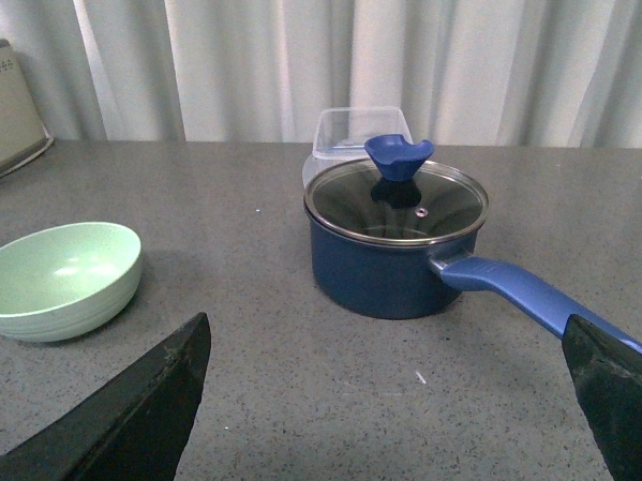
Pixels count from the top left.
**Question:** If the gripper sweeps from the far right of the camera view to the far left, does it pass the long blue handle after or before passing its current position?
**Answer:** Before.

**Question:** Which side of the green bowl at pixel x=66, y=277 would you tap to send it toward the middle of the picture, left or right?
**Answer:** Left.

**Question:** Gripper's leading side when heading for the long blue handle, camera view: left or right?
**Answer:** Right.

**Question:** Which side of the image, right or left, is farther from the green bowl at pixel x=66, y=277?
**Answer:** Right.

